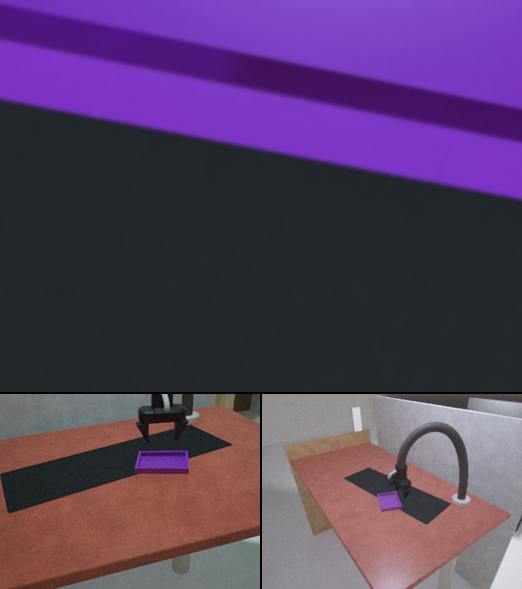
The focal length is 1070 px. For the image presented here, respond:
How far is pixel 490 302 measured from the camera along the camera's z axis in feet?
0.466

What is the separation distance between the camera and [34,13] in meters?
0.127

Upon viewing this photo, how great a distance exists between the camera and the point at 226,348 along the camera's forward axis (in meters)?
0.147

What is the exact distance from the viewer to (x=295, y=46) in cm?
12.7

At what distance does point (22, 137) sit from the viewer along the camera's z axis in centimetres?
13.7

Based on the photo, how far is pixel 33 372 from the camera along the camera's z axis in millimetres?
151

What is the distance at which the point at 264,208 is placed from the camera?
0.139 metres
